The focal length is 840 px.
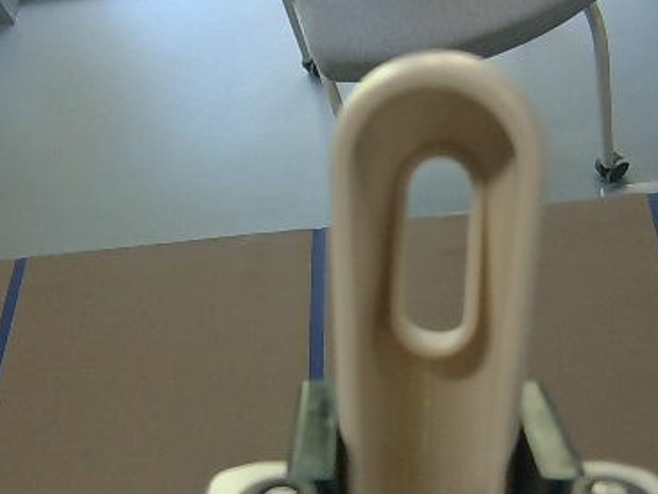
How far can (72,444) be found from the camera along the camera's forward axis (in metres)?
0.537

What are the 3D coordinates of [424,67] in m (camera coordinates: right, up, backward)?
(0.014, 0.025, -0.118)

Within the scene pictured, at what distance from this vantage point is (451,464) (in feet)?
0.472

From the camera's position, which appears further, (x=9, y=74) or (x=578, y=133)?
(x=9, y=74)

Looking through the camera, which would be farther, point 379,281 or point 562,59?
point 562,59

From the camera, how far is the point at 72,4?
2055mm

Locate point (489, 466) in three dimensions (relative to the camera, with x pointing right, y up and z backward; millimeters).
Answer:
(27, -36, -138)

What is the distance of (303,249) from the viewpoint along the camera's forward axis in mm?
583

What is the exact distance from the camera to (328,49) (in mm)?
1109

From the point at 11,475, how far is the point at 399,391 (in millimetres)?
458

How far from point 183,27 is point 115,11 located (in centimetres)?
20.3

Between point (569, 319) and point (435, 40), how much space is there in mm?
640

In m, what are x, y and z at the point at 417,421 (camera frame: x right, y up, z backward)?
(0.016, -0.030, -0.146)

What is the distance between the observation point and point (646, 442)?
0.463 metres

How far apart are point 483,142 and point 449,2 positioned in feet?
3.406

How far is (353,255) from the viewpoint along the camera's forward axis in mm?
131

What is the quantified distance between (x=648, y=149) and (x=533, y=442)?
144.7 centimetres

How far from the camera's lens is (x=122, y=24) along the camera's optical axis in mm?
1977

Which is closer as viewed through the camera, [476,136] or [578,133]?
[476,136]

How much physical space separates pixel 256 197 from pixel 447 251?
106.4 centimetres

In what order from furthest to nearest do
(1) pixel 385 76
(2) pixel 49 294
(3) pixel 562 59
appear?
1. (3) pixel 562 59
2. (2) pixel 49 294
3. (1) pixel 385 76

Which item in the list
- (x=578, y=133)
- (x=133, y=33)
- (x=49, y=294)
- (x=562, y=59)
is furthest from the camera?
(x=133, y=33)

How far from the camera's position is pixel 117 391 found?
55.1 centimetres
